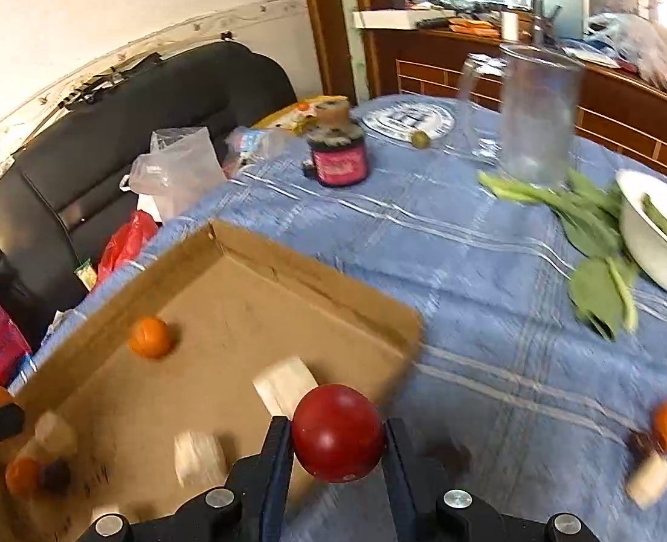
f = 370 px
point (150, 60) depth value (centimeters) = 97.5
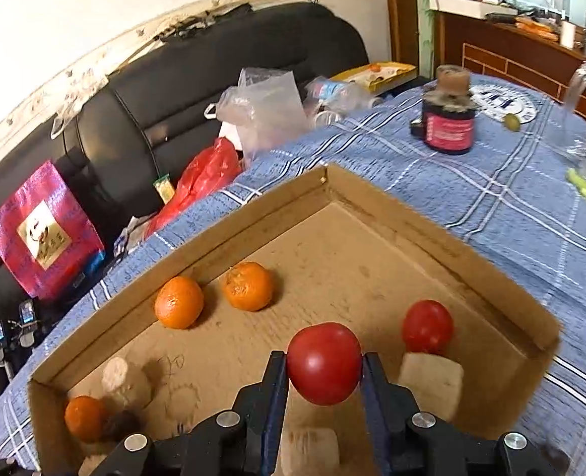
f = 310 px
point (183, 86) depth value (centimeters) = 85.7
